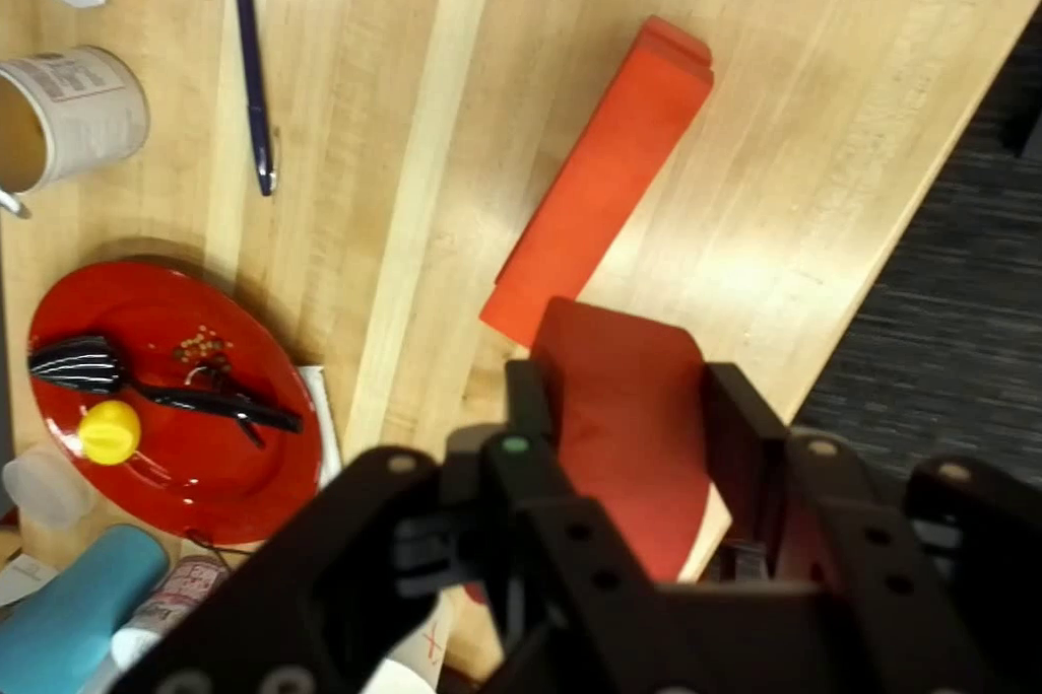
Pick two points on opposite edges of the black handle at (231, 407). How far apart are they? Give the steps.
True size ≈ 13.0 cm
Endpoints: (136, 387), (301, 422)
Size in pixels = √((301 - 136)² + (422 - 387)²) = 169 px
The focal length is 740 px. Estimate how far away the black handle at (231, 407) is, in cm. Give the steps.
Depth = focal length × true size / size in pixels = 740 × 13.0 / 169 = 56.9 cm
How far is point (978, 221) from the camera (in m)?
1.335
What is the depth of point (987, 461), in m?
1.584
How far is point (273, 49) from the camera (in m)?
0.450
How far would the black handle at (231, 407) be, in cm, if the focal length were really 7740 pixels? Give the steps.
Depth = focal length × true size / size in pixels = 7740 × 13.0 / 169 = 595.4 cm
